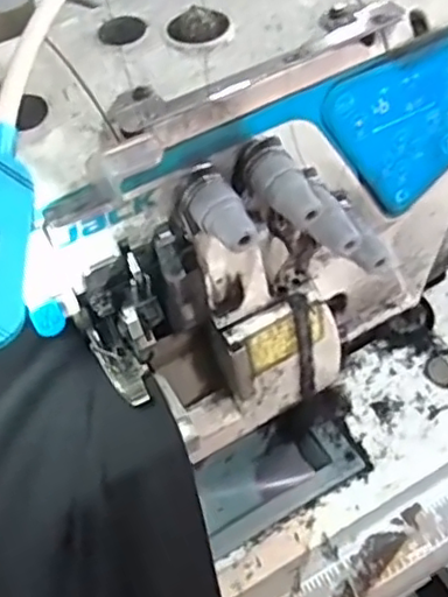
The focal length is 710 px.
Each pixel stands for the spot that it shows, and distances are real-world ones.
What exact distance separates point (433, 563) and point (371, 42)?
0.996ft

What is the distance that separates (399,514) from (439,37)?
0.894 feet

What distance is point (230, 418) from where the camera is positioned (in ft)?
1.439

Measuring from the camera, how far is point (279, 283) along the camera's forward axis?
40.6 cm

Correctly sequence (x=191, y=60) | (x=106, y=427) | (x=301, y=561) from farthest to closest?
(x=301, y=561)
(x=106, y=427)
(x=191, y=60)

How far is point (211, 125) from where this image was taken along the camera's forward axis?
1.044 ft

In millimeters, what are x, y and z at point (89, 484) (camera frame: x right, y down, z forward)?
(-66, 91, 349)

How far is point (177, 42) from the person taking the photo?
327 mm

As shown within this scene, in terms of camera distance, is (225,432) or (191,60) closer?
(191,60)

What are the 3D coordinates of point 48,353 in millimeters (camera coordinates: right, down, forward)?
(-95, 30, 383)

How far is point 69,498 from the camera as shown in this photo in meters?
0.346

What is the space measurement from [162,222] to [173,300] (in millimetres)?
50

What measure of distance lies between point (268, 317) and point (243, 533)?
13.6cm

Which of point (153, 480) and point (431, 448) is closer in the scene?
point (153, 480)

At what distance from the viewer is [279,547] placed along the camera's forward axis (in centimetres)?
42.6

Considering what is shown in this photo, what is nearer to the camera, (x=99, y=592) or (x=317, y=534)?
(x=99, y=592)

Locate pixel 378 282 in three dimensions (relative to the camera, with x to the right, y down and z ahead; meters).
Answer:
(0.103, -0.011, 0.479)

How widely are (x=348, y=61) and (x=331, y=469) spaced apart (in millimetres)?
247

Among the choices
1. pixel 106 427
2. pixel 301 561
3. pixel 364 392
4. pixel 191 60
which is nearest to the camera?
pixel 191 60

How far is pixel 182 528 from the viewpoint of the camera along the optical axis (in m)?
0.357

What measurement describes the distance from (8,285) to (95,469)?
122 millimetres

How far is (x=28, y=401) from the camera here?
371 mm

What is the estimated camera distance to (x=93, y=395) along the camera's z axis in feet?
1.224
